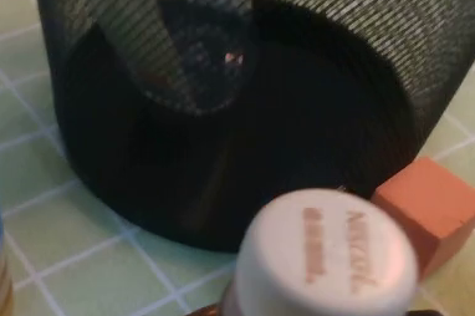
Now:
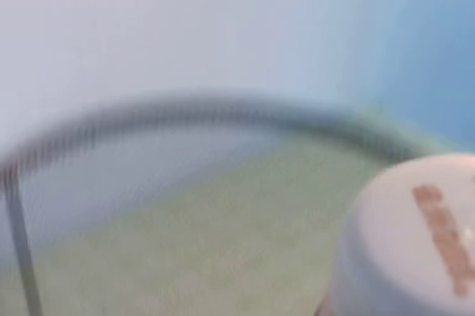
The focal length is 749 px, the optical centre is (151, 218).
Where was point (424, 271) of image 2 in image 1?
moved
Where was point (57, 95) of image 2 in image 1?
out of view
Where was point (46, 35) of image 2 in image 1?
out of view
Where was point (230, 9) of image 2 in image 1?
out of view
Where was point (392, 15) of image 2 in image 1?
out of view
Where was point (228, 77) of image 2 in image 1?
out of view
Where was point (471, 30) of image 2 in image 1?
out of view
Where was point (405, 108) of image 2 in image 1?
out of view
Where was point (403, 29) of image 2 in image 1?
out of view
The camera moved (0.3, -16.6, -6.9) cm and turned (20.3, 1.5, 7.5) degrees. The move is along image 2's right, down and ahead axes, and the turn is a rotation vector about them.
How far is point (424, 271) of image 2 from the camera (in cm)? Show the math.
In image 1: it moved, so can't triangulate
Depth ≈ 10.2 cm
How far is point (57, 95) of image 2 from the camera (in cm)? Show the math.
In image 1: out of view, so can't triangulate
Depth ≈ 70.8 cm
